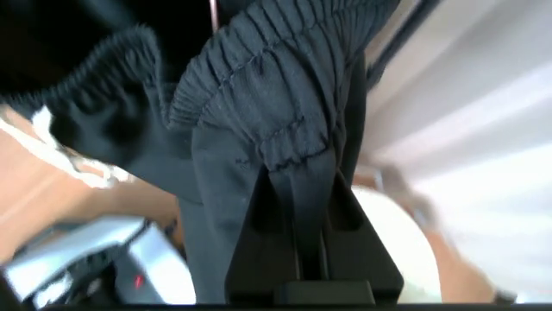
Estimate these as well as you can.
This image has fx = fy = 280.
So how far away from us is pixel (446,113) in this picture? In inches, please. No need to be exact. 26 in
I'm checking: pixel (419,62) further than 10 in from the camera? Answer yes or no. yes
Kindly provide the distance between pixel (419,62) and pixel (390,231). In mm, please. 625 mm
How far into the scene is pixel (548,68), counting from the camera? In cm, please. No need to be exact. 46 cm
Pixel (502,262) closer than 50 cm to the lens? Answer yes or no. no
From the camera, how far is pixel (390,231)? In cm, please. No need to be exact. 103 cm
